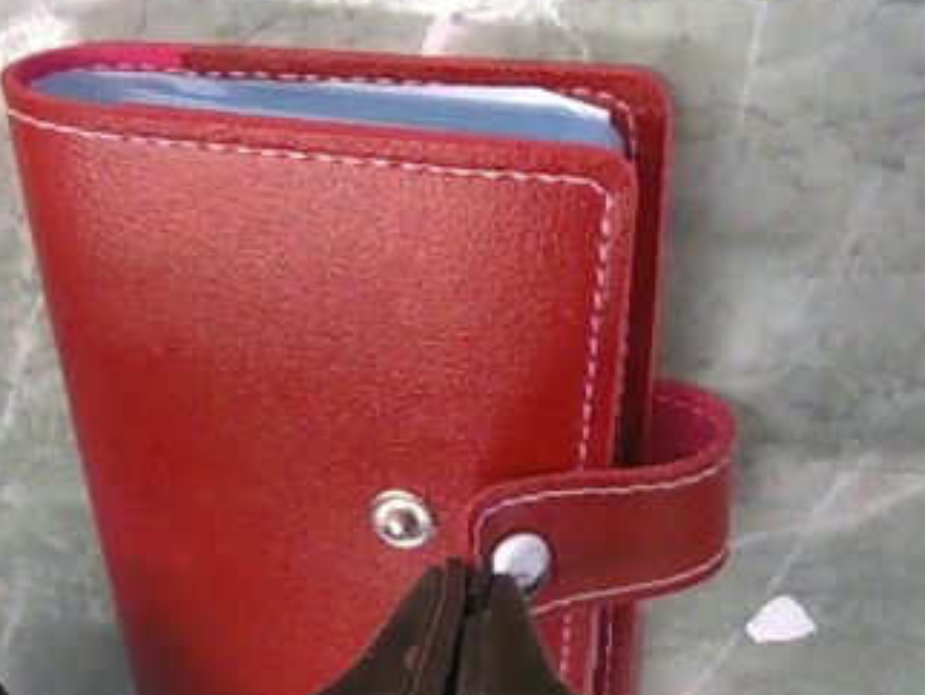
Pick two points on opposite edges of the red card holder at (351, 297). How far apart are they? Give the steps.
Actual size ≈ 7.8 cm
Edges: (78, 439), (655, 320)
Size in pixels = √((655 − 78)² + (439 − 320)²) = 589 px
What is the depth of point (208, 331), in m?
0.152
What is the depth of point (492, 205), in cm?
13.6
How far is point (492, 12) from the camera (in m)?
0.141
